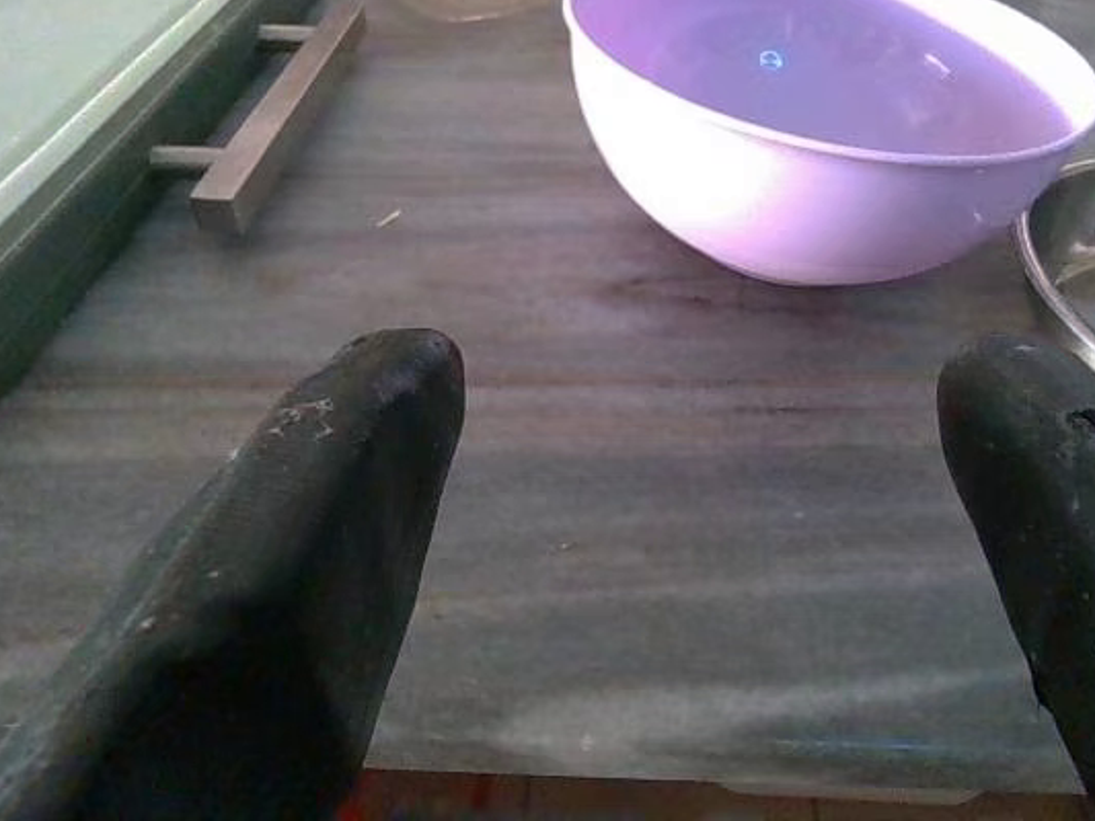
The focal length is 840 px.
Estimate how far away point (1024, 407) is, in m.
0.080
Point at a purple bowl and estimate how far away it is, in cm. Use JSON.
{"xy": [831, 105], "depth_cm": 26.7}
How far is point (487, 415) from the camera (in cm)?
18.6
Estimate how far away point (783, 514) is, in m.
0.175
